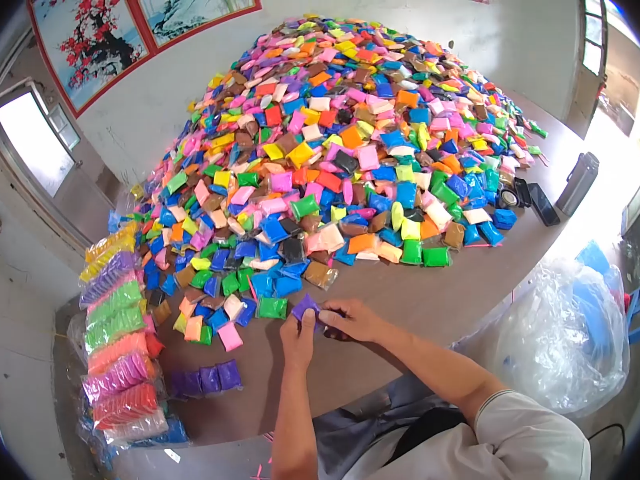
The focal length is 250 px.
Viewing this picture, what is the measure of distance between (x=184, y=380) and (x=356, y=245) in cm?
51.5

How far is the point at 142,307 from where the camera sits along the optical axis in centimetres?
53.2

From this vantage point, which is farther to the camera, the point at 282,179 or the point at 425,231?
the point at 282,179

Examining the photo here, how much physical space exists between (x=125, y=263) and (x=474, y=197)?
0.969 metres

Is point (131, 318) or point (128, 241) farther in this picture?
point (128, 241)

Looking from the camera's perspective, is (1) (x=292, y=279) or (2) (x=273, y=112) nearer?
(1) (x=292, y=279)

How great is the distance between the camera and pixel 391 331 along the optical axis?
389 mm

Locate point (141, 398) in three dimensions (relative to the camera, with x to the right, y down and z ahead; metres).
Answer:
(-0.358, 0.323, 0.316)

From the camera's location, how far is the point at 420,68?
629 millimetres

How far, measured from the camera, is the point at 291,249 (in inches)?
21.58

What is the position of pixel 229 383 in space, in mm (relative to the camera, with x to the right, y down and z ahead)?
(-190, 304, 428)

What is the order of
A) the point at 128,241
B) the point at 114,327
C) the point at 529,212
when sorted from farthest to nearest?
the point at 128,241 > the point at 529,212 > the point at 114,327

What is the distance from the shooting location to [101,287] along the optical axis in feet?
1.651

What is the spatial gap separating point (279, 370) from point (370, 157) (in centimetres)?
53.7

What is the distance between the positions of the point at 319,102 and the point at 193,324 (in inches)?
26.47

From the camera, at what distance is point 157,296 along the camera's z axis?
1.906 feet

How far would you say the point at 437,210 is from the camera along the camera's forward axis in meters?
0.534

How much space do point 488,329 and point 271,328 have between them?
811 millimetres

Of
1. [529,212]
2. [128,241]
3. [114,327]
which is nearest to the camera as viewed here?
[114,327]

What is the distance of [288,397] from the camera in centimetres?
36.6

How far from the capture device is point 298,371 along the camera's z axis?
38.9 cm

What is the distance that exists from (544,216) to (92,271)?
142.4 centimetres

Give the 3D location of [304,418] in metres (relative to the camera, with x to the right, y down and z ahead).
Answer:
(-0.026, 0.315, 0.348)
